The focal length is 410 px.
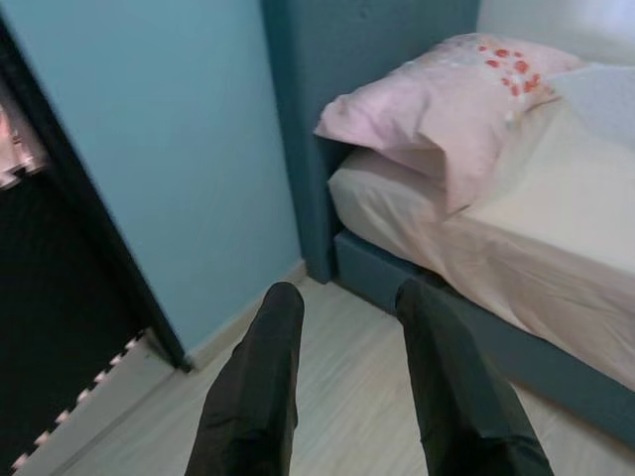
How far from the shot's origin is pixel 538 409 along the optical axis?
0.899m

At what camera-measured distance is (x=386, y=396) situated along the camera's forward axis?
3.141 ft

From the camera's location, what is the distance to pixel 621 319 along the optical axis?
2.113 feet

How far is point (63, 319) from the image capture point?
2.931ft

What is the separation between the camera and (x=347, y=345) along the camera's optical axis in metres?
1.070

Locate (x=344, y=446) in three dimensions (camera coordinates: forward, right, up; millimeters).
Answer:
(875, 55, -454)

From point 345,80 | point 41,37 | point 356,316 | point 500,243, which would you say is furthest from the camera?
point 356,316

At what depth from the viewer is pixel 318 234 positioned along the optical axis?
42.43 inches

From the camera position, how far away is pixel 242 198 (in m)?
0.936

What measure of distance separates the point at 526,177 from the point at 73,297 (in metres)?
1.004

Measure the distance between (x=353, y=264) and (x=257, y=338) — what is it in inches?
39.15

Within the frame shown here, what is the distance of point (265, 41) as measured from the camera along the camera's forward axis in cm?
80.3

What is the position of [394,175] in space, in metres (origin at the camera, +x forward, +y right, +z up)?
(0.865, 0.160, 0.134)

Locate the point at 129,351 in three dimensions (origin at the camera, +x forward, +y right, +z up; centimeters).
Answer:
(110.5, -52.0, -31.2)

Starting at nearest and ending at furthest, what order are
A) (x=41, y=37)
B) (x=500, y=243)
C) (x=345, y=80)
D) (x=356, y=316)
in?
(x=41, y=37)
(x=500, y=243)
(x=345, y=80)
(x=356, y=316)

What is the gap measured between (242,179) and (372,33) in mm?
449

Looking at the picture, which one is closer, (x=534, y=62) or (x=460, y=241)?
(x=460, y=241)

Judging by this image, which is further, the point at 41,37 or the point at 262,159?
the point at 262,159

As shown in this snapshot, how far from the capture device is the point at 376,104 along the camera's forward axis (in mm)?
850

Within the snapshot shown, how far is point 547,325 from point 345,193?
49.4cm

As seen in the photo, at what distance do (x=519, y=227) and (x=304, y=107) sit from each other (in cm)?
48.7

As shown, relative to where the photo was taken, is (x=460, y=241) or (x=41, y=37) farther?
(x=460, y=241)

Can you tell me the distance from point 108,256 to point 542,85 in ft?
3.463
